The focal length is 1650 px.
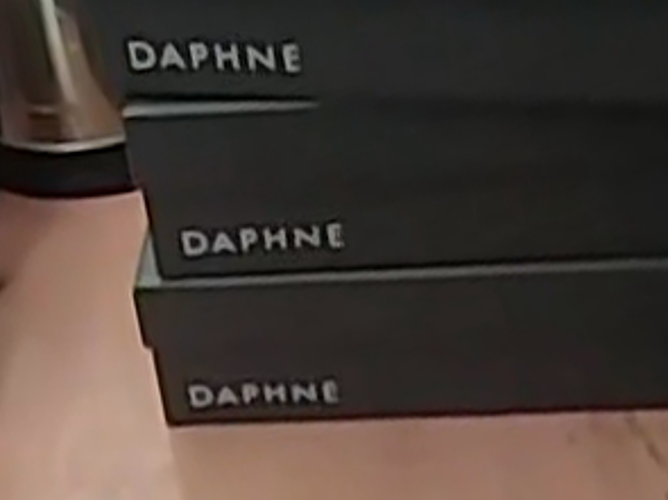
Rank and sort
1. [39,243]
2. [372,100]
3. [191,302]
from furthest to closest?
[39,243] → [191,302] → [372,100]

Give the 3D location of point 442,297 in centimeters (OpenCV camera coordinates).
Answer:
(5.1, 2.2, 77.3)

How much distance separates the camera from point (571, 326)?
0.775 m

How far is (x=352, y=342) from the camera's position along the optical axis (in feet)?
2.599

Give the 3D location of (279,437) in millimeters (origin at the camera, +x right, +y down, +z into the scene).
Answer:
(-26, 93, 831)

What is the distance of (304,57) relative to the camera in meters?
0.690

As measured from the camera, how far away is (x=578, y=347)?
2.573 feet

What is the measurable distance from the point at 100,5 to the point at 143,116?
5.6 cm

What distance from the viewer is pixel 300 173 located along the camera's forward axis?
28.83 inches

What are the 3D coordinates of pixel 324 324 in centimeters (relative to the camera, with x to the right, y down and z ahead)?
(-0.4, 3.5, 78.7)

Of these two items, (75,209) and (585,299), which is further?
(75,209)

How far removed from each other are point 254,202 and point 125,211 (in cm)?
22.9

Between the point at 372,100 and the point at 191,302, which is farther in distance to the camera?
the point at 191,302

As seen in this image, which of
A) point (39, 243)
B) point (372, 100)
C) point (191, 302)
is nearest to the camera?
point (372, 100)

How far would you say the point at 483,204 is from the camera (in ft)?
2.416

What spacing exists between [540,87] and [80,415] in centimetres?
29.5

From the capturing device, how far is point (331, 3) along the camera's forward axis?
0.668 metres

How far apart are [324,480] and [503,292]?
0.128 m

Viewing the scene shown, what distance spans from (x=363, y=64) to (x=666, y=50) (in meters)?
0.127

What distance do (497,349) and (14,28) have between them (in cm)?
37.4

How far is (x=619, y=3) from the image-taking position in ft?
2.164

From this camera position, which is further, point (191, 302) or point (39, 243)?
point (39, 243)

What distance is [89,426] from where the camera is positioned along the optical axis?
828 millimetres
